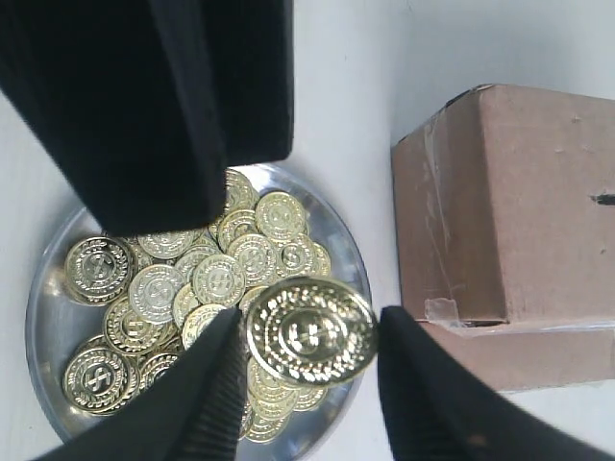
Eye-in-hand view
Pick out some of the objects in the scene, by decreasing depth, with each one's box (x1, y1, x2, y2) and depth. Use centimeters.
1. round metal plate: [25, 164, 371, 460], 26.6 cm
2. brown cardboard box: [392, 85, 615, 331], 25.8 cm

